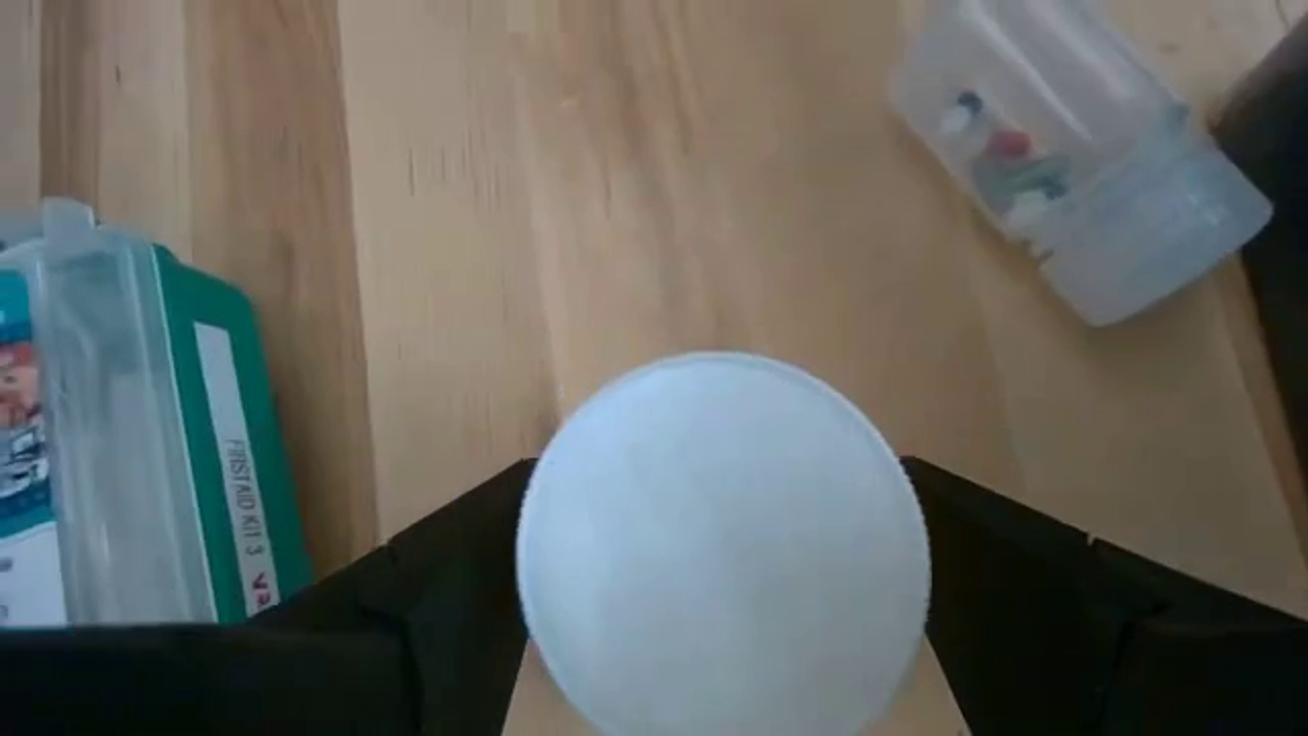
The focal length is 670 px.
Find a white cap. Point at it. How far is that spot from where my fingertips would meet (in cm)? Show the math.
Where the fingertips would meet: at (731, 484), depth ≈ 10.9 cm
White cap: at (1174, 211), depth ≈ 10.5 cm
Ahead = object depth - fingertip depth = 10.5 - 10.9 = -0.4 cm
Right of the fingertips ≈ 7.0 cm
Down from the fingertips ≈ -4.4 cm
Distance = √(ahead² + right² + down²) = √((-0.4)² + 7.0² + (-4.4)²) = 8.3 cm
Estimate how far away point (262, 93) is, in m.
0.17
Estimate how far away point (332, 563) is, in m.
0.15
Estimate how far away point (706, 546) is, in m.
0.07
